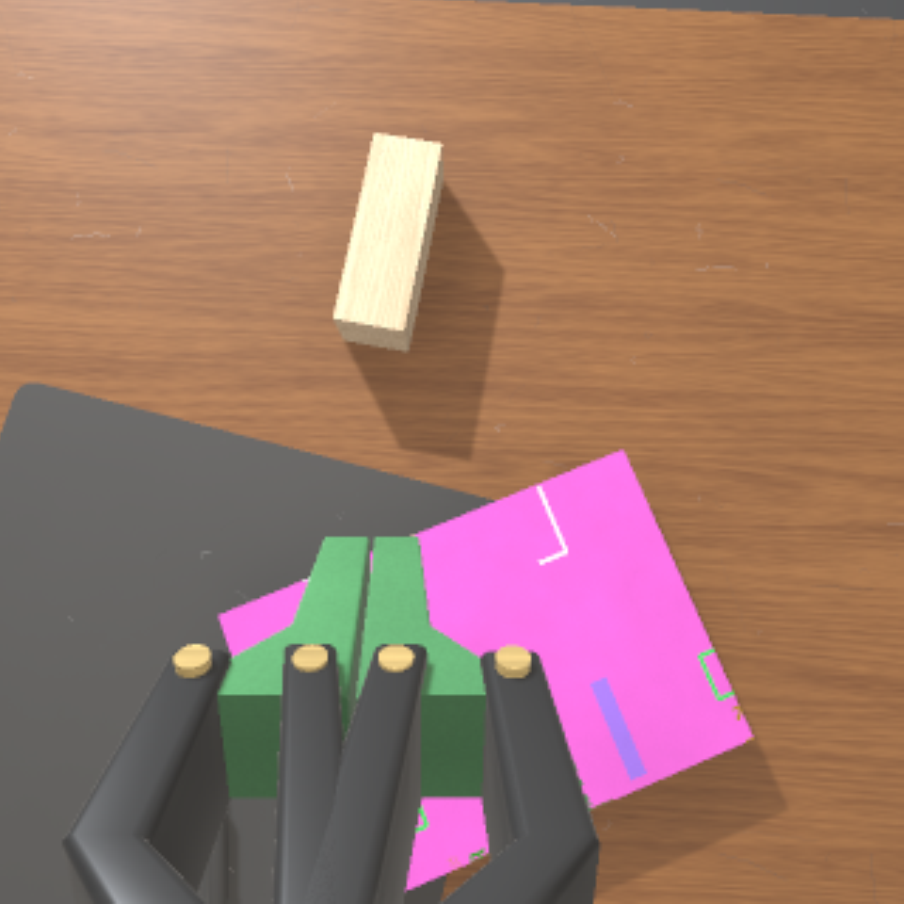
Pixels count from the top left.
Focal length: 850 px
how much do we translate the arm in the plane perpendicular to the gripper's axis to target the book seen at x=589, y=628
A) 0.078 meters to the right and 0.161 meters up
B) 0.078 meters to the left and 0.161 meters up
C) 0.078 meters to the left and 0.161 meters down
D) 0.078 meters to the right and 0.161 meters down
D)
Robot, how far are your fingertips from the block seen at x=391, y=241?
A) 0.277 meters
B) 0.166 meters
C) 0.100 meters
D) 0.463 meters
A)
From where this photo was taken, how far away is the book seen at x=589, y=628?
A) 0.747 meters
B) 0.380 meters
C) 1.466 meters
B)
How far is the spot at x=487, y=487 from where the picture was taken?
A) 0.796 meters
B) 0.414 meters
B)
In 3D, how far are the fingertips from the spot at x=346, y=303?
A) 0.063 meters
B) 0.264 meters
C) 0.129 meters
B)
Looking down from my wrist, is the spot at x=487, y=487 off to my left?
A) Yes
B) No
B)
